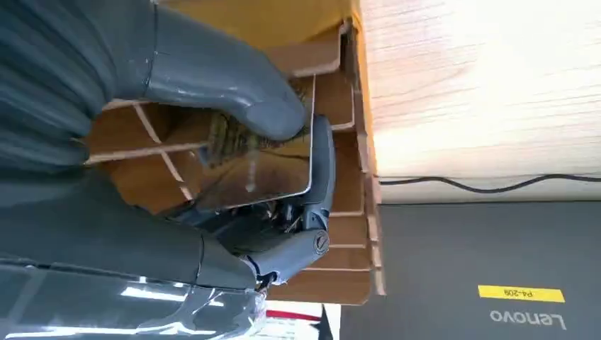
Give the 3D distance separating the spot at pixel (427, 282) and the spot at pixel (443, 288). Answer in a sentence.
The direct distance between the spot at pixel (427, 282) and the spot at pixel (443, 288) works out to 1.6 cm.

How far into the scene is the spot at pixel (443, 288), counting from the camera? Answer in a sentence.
From where the picture was taken, the spot at pixel (443, 288) is about 32.7 cm away.

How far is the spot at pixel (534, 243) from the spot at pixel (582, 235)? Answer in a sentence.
The segment joining the spot at pixel (534, 243) and the spot at pixel (582, 235) has a length of 4.7 cm.

